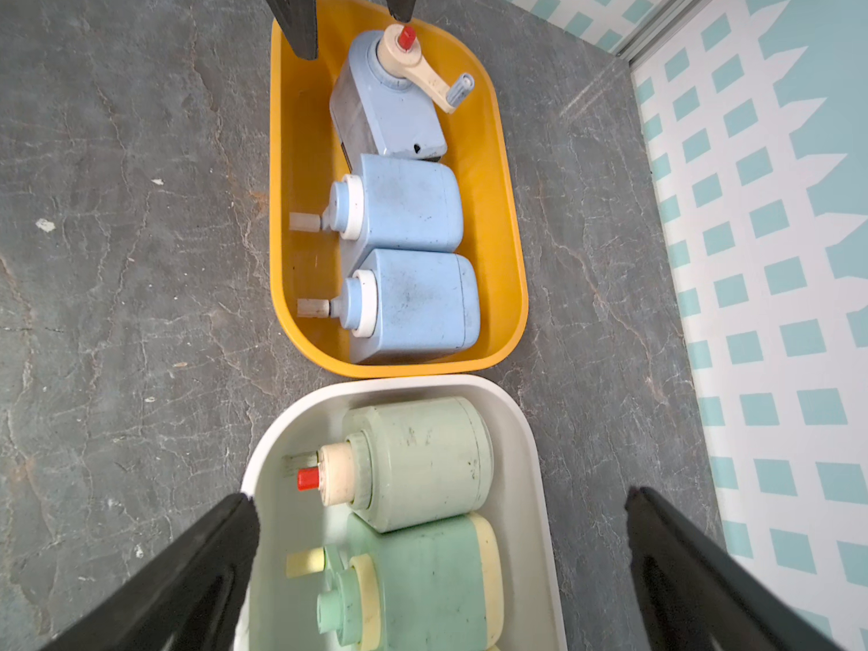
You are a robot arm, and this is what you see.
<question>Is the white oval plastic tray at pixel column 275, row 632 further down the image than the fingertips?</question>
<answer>Yes</answer>
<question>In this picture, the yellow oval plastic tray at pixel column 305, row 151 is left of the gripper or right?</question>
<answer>Left</answer>
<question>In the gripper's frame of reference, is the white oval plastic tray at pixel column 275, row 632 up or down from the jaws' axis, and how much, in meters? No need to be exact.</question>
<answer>Down 0.16 meters</answer>
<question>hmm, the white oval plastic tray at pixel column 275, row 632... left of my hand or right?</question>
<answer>Left</answer>
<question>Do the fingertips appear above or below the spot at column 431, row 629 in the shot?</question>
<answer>Above</answer>
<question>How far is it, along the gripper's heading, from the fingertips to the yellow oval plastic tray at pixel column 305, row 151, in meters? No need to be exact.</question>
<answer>0.24 meters</answer>
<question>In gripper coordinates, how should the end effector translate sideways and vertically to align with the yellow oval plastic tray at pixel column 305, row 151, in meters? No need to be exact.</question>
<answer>Left 0.10 meters, up 0.05 meters</answer>
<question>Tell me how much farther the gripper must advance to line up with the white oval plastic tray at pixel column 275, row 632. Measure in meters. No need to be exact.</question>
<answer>0.05 meters</answer>
